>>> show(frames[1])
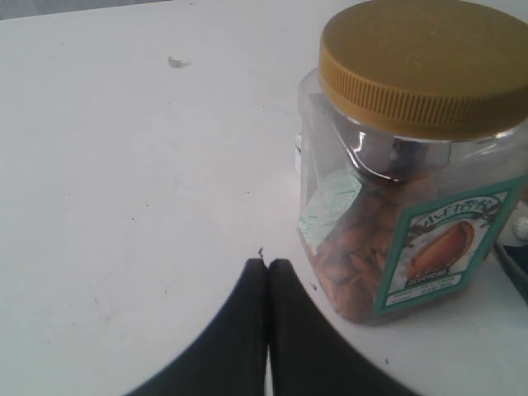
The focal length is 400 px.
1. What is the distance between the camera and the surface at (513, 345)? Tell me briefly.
Maybe 23.3 cm.
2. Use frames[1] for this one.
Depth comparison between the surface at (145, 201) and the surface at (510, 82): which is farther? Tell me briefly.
The surface at (145, 201), by depth.
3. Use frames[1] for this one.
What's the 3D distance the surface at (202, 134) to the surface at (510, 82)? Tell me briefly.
I'd say 28.8 cm.
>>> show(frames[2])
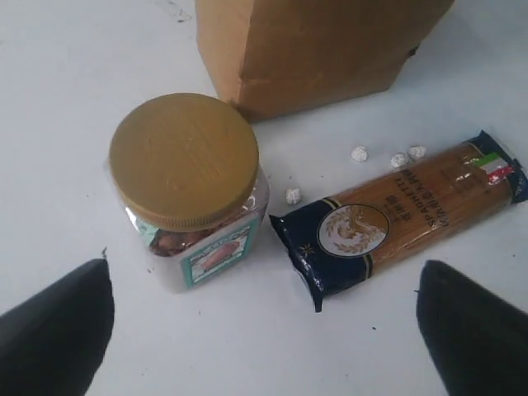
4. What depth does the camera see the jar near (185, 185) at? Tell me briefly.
I'd estimate 24.9 cm.
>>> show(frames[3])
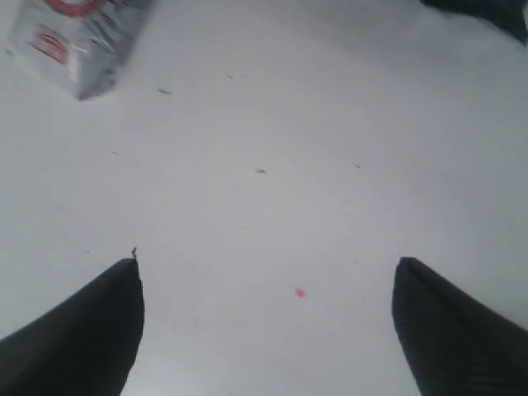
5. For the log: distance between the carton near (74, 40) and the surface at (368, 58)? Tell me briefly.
That's roughly 15.7 cm.
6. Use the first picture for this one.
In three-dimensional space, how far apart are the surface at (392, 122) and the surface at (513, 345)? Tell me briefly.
I'd say 17.4 cm.
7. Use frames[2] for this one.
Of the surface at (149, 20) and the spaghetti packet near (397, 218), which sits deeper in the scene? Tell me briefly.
The farther one is the surface at (149, 20).
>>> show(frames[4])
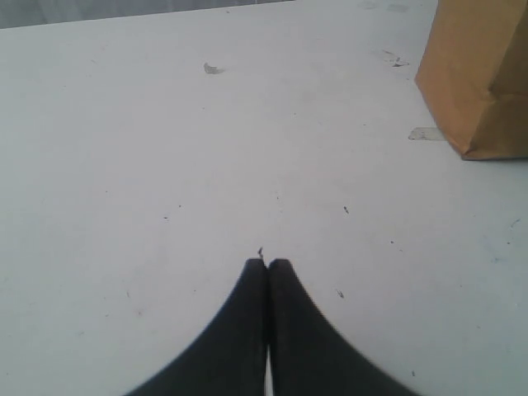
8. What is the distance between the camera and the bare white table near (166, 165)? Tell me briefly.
Roughly 36.7 cm.
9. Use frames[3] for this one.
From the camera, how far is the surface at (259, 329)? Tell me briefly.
It's about 29.3 cm away.
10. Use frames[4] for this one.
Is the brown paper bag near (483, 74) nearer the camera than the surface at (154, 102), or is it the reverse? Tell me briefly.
Closer: the brown paper bag near (483, 74)
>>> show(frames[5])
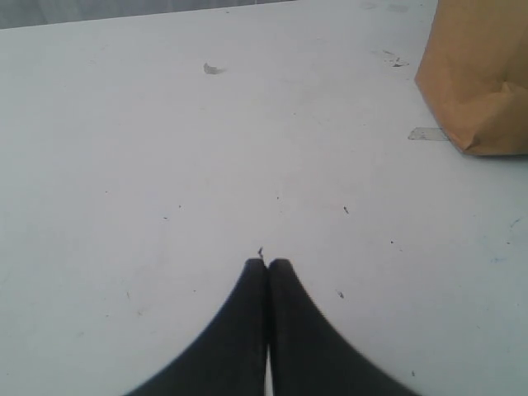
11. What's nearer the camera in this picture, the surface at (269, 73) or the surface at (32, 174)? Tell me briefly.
The surface at (32, 174) is in front.
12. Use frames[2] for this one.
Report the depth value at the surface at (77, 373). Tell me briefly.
Around 9.8 cm.
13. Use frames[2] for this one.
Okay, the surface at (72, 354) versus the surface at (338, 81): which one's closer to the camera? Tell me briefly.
The surface at (72, 354).
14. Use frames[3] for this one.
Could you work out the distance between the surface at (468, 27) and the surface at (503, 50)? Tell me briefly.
I get 2.1 cm.
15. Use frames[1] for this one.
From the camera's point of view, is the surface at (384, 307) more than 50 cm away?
No
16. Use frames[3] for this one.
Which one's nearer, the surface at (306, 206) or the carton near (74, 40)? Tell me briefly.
I'd say the carton near (74, 40).
